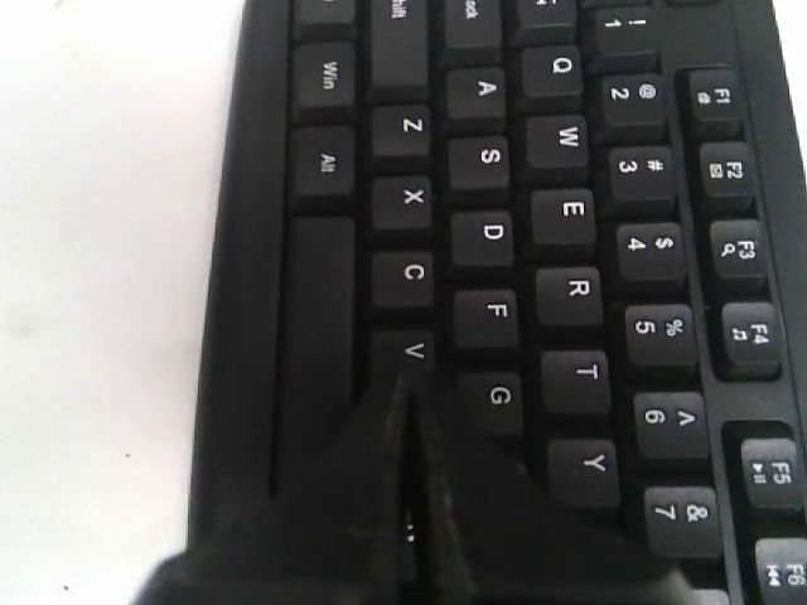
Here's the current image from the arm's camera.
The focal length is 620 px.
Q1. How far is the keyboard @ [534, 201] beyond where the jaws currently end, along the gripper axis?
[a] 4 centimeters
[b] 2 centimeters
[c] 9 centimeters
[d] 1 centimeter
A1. [a] 4 centimeters

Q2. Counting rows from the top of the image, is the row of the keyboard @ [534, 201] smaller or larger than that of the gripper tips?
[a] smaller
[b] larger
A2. [a] smaller

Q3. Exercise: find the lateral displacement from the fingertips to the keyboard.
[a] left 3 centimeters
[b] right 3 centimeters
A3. [b] right 3 centimeters

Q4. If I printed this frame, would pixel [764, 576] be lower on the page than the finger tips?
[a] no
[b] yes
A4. [b] yes

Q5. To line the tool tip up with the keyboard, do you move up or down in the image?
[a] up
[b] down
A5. [a] up

